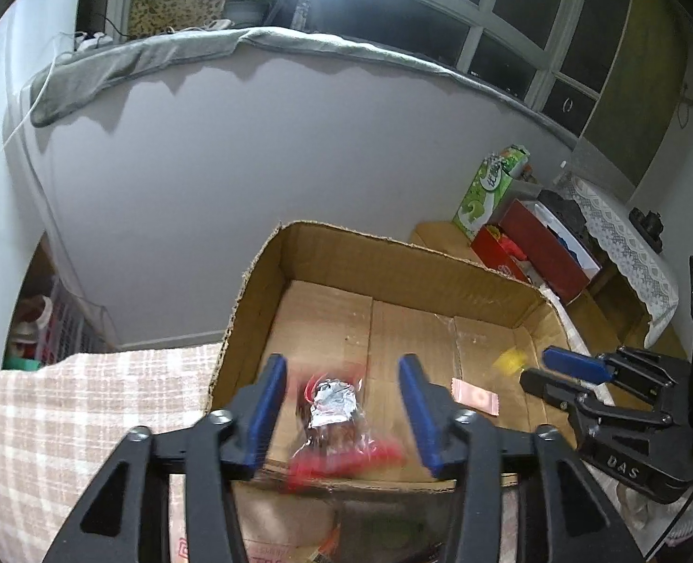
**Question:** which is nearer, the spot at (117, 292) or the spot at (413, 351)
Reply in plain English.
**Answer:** The spot at (413, 351) is closer to the camera.

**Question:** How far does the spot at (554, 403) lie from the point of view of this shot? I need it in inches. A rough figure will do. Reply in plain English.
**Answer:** The camera is 5 inches from the spot at (554, 403).

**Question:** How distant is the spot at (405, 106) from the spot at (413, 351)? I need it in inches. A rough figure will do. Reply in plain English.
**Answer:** That's roughly 20 inches.

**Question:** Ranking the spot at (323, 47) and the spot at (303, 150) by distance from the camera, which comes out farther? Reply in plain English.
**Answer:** The spot at (303, 150), I'd say.

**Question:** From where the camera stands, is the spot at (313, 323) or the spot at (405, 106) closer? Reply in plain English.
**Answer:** Should be the spot at (313, 323).

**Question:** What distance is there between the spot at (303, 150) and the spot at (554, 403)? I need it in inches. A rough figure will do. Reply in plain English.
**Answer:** About 22 inches.

